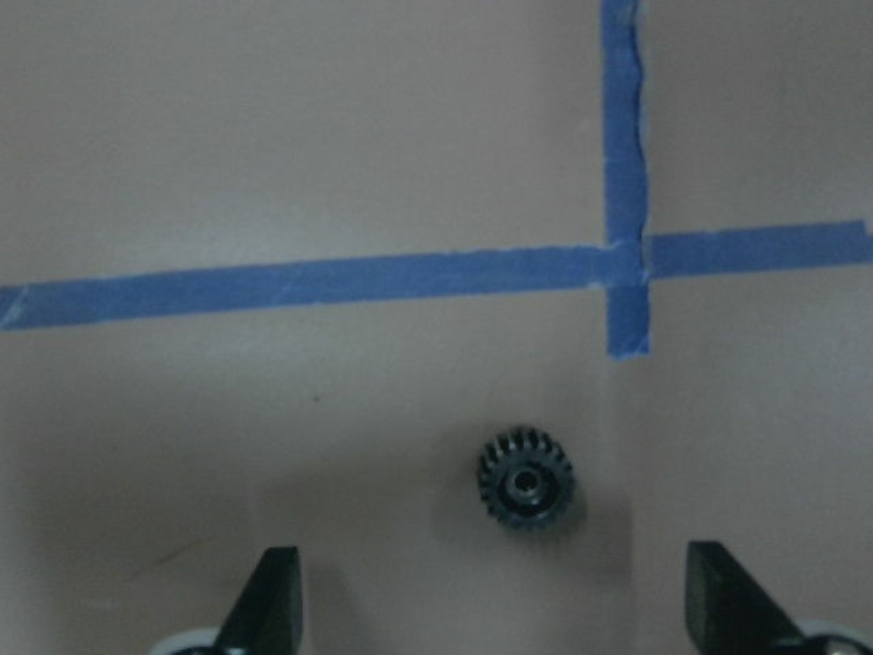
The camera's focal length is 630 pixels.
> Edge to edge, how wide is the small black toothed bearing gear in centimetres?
2.2 cm.
